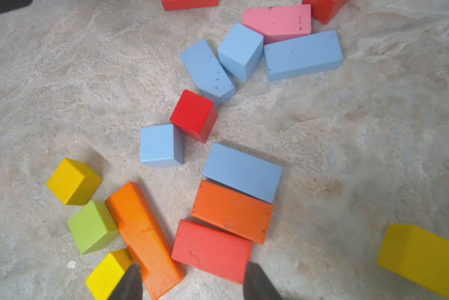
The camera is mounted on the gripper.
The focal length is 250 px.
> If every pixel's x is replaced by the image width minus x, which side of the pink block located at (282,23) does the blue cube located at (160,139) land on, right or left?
Right.
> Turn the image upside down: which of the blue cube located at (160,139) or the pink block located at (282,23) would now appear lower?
The pink block.
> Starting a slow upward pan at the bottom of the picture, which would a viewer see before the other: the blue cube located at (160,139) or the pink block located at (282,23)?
The blue cube.
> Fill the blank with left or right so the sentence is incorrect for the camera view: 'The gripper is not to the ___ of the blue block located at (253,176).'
Left.
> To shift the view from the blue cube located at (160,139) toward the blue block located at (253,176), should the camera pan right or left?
Right.
